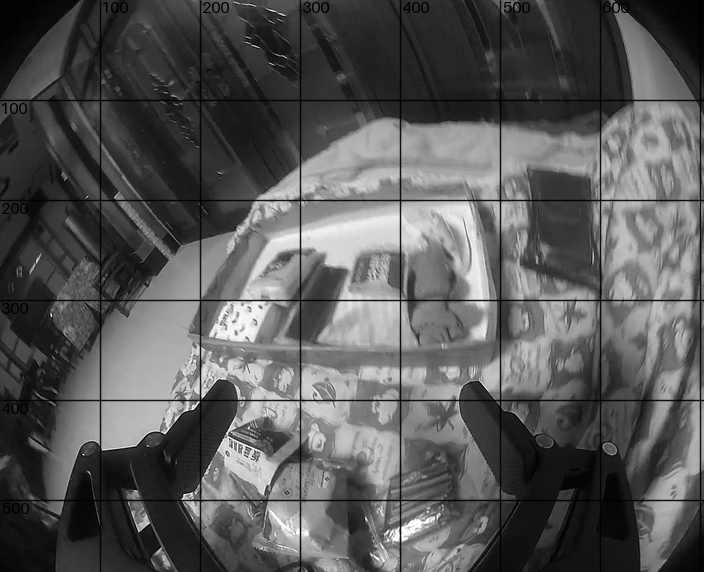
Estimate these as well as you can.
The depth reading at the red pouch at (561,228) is 18 cm.
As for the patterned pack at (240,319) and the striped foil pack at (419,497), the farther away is the patterned pack.
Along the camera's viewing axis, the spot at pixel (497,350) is 17 cm out.
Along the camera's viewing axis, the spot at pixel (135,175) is 165 cm out.
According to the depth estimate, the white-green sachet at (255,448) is 17 cm from the camera.
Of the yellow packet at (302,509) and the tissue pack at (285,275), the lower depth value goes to the yellow packet.
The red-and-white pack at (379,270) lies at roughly 21 cm from the camera.
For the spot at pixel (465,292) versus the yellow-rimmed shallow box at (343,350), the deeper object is the spot at pixel (465,292).
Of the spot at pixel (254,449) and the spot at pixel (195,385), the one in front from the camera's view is the spot at pixel (254,449).
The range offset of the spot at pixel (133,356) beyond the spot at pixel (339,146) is 107 cm.
